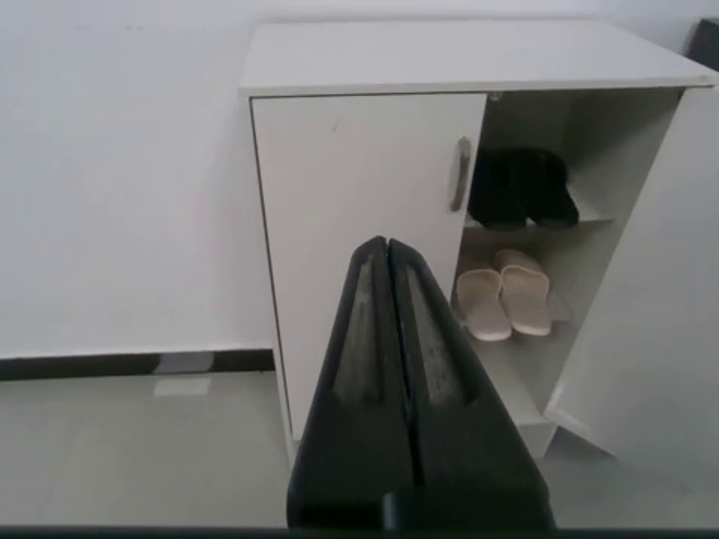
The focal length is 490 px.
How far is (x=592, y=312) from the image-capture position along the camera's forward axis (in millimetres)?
788

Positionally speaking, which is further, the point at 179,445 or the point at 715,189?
the point at 179,445

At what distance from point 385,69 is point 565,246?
0.502 metres

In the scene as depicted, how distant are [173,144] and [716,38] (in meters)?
0.868

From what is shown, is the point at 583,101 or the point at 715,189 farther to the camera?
the point at 583,101

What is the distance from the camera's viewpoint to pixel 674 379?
0.757 m

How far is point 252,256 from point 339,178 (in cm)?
42.2

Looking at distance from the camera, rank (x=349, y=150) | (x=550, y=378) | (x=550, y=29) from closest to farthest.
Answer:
(x=349, y=150), (x=550, y=29), (x=550, y=378)

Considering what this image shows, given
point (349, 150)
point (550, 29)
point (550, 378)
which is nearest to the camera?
point (349, 150)

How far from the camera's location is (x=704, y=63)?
76.6cm

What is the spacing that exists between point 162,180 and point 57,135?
175 mm

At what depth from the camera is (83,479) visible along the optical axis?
0.990m

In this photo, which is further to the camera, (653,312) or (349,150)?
(653,312)

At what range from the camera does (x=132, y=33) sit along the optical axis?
2.314 feet

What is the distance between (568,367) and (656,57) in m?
0.513

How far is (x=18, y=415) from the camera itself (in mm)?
1081

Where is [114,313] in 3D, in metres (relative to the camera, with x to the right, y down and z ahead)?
(-0.536, 0.097, 1.049)

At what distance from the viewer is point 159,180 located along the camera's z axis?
0.857 metres

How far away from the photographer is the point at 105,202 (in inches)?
34.48

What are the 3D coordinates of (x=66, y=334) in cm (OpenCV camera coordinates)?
(-66.4, 14.8, 108.0)

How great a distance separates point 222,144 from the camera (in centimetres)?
82.5

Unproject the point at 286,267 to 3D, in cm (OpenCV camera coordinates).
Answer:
(-9.9, -0.3, 66.5)

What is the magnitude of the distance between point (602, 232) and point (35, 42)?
895mm
